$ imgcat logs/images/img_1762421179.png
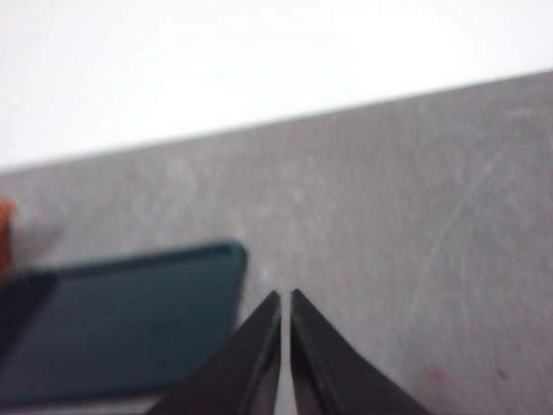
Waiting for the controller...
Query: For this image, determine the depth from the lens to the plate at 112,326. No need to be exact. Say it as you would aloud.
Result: three hundred fifty millimetres
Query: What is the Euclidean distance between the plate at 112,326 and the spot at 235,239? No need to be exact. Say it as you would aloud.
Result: one hundred forty-one millimetres
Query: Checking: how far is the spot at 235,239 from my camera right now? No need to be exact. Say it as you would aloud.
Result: four hundred thirty millimetres
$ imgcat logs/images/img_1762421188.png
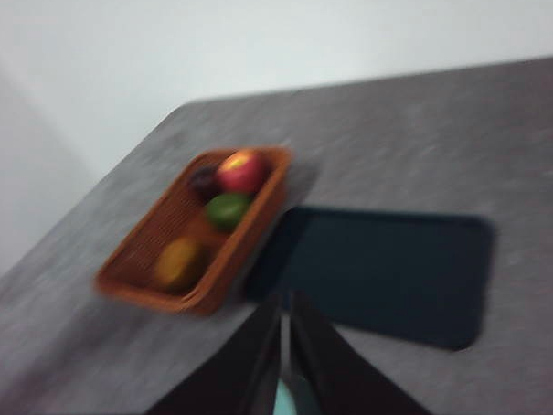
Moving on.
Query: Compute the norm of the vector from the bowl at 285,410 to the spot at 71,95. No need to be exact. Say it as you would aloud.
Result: one thousand one hundred sixty-six millimetres
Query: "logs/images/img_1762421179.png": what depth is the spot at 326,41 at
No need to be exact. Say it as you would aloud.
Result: six hundred forty-eight millimetres
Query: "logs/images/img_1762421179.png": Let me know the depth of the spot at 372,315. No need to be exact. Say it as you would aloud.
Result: three hundred five millimetres
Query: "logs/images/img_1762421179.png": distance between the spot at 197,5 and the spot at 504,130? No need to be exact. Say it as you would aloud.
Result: four hundred seventy-two millimetres
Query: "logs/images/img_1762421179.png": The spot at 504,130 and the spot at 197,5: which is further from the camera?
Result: the spot at 197,5
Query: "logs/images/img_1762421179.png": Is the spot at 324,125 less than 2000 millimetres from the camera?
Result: yep
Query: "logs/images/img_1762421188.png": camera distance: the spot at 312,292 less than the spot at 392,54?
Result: yep
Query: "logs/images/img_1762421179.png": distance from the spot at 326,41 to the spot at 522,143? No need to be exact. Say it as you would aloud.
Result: three hundred twenty-seven millimetres
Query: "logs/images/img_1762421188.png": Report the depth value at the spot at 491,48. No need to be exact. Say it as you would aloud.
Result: six hundred fifty-nine millimetres
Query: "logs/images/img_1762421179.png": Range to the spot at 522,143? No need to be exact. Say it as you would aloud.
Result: four hundred seventy-eight millimetres
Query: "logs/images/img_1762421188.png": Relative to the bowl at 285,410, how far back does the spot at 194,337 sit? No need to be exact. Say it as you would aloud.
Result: one hundred forty-five millimetres
